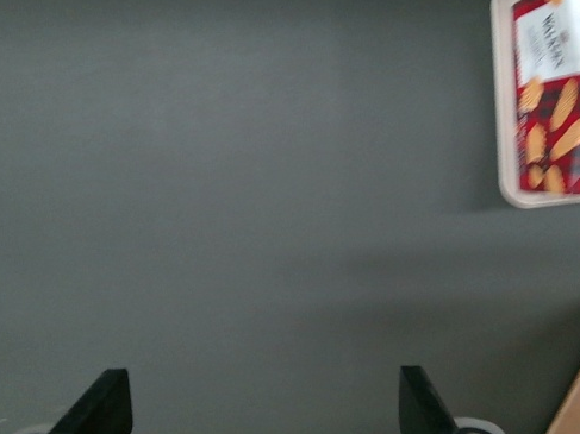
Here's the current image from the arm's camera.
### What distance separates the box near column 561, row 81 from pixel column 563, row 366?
Approx. 14.3in.

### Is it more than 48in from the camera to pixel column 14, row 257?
No.

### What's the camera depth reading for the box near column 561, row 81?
Approx. 18.2in.

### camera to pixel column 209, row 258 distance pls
Approx. 22.5in.

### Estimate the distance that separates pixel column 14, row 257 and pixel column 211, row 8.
Approx. 15.2in.

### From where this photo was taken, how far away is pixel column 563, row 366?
Approx. 23.1in.

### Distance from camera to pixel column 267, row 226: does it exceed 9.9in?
Yes.

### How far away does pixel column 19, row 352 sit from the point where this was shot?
Approx. 23.4in.

